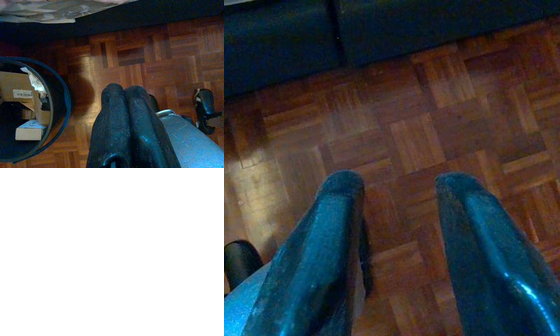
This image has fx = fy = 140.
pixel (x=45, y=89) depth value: 40.0 centimeters
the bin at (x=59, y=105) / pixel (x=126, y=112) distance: 44.2 centimeters
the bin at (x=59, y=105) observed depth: 46.4 centimeters
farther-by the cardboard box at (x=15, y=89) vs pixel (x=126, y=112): 44.7 centimeters
